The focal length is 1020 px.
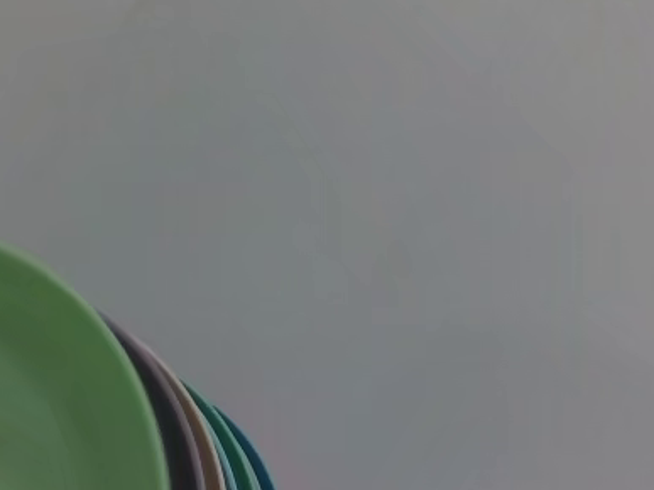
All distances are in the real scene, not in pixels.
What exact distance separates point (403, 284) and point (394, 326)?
0.081ft

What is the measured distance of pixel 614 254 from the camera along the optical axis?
56.3 centimetres

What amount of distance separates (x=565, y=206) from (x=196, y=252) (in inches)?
8.24

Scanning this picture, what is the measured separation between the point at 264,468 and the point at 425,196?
177mm

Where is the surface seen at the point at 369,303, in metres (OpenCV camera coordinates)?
(0.024, 0.033, 0.572)

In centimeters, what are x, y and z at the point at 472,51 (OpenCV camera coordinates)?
(8.5, -11.3, 60.9)

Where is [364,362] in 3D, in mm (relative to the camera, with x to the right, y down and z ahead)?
(20, 65, 562)

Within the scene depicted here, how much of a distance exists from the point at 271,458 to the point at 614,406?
0.182 meters

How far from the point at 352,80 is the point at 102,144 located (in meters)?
0.157

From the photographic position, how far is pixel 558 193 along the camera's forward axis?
577mm

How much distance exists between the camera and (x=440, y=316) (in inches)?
22.25

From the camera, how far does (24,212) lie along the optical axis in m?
0.612

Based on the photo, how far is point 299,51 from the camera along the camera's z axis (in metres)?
0.626

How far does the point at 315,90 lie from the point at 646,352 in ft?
0.785

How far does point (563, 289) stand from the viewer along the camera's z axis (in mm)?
561

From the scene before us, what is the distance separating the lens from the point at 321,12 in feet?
2.072

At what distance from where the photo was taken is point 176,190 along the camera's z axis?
607mm

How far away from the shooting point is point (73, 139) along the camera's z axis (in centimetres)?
62.4
